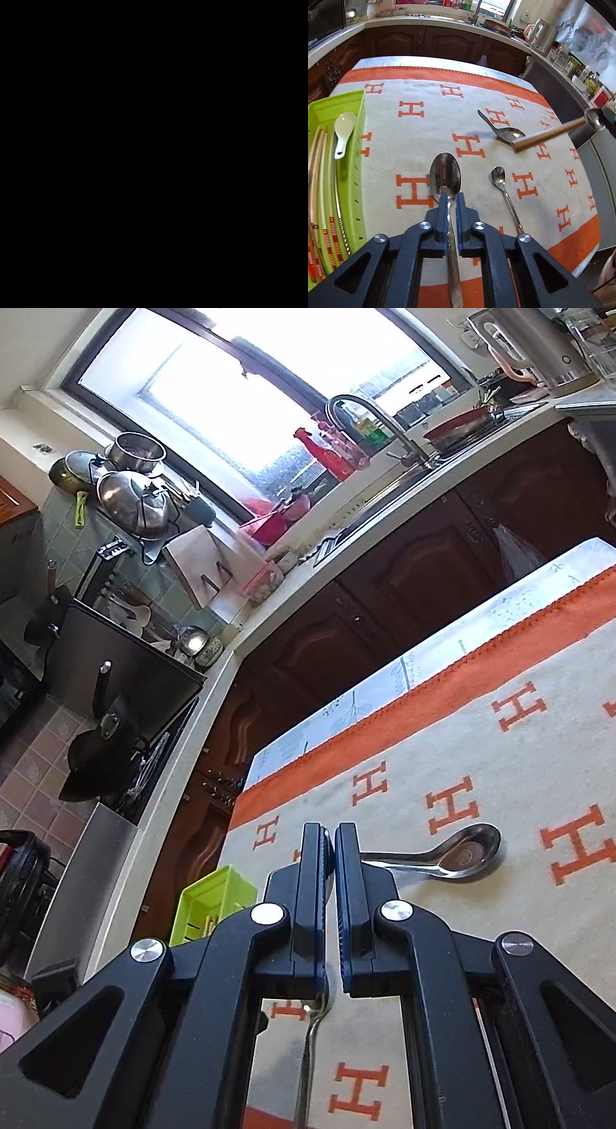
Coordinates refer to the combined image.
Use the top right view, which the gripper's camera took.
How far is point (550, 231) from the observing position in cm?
18.9

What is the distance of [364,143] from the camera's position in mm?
179

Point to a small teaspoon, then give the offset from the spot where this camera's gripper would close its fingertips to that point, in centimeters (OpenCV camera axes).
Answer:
(498,178), offset (6.6, -0.6, 7.7)

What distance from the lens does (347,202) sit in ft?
0.42

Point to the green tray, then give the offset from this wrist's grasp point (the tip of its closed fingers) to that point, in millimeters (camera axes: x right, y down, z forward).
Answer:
[361,109], offset (-124, -104, 29)

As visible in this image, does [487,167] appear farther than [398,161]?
Yes

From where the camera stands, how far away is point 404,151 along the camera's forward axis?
0.634 ft

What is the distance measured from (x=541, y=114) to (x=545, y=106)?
0.09 metres

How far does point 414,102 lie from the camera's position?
252mm

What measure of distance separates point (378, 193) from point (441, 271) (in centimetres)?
12.0

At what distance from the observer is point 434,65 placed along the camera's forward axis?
367 millimetres

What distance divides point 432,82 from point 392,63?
0.16 m

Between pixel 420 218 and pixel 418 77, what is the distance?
0.30 m

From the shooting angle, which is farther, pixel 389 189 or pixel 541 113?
pixel 541 113

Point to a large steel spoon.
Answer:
(445, 175)

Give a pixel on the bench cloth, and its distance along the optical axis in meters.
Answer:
(426, 132), 0.221 meters

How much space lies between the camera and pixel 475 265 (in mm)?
138

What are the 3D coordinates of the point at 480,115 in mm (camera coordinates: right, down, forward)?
(34, -70, 257)

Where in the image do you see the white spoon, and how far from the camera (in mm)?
(342, 132), 161 mm

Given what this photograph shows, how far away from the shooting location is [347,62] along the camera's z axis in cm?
40.5

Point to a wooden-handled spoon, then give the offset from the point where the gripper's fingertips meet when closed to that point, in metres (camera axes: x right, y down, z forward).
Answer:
[548,136], offset (0.084, -0.056, -0.023)

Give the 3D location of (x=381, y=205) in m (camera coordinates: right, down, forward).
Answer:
(-0.094, 0.061, 0.145)

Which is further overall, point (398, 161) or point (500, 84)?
point (500, 84)
